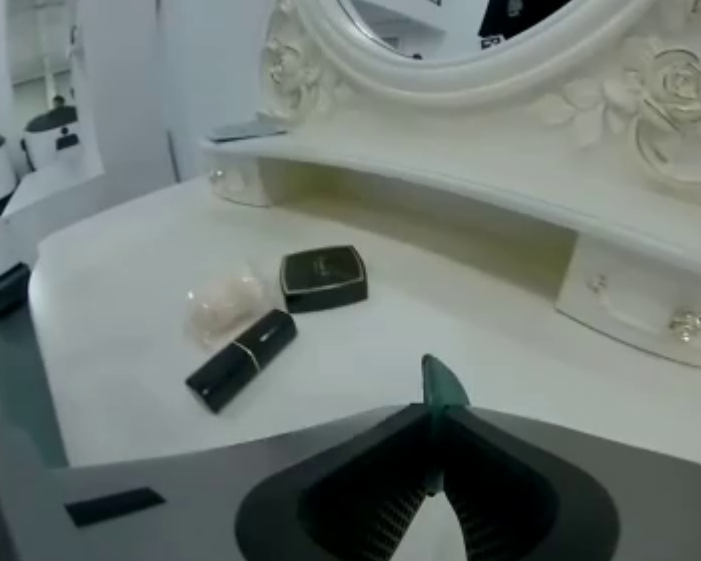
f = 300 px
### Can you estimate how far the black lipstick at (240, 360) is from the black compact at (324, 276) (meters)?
roughly 0.091 meters

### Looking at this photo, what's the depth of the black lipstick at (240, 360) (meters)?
roughly 0.184 meters

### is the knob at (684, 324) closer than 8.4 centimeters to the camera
nope

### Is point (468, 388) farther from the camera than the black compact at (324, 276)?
nope

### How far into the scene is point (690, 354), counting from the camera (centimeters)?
roughly 12.2 centimeters

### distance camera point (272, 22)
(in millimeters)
roughly 405 millimeters

